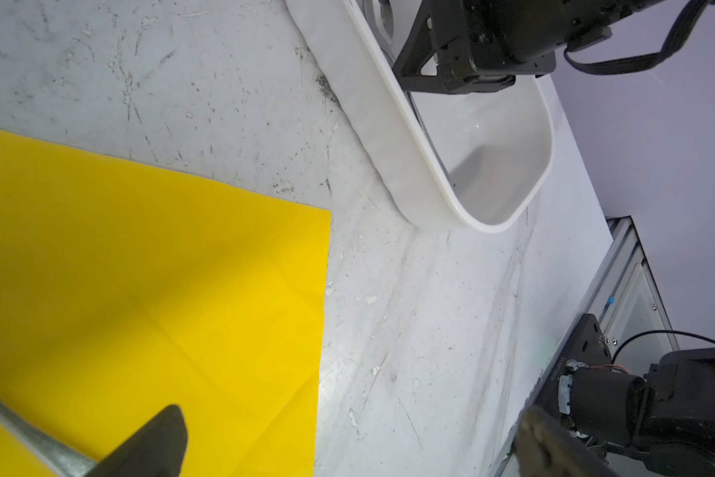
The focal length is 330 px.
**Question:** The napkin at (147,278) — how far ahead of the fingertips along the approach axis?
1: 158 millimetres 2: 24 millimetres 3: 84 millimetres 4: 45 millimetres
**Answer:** 3

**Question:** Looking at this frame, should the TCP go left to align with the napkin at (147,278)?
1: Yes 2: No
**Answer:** 1

